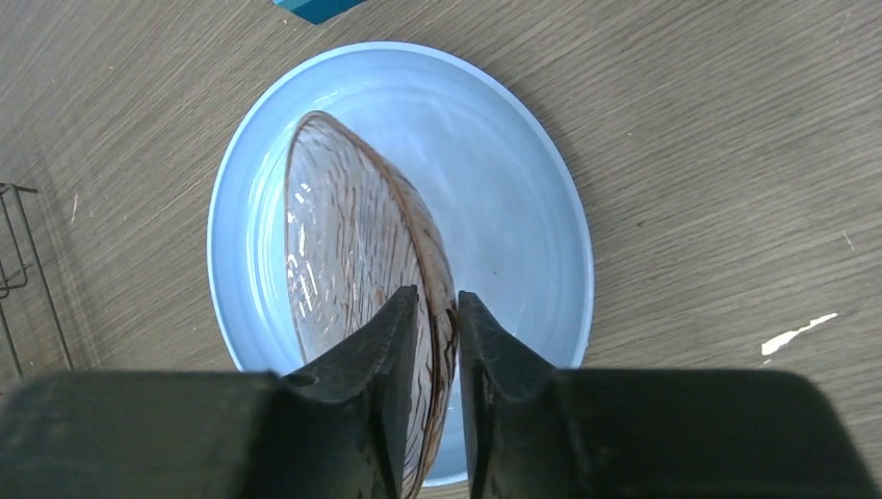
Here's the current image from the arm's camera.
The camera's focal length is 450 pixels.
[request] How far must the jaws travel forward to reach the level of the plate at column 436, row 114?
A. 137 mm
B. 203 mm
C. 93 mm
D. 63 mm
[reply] C
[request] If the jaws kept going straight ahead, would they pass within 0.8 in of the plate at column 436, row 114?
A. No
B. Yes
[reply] B
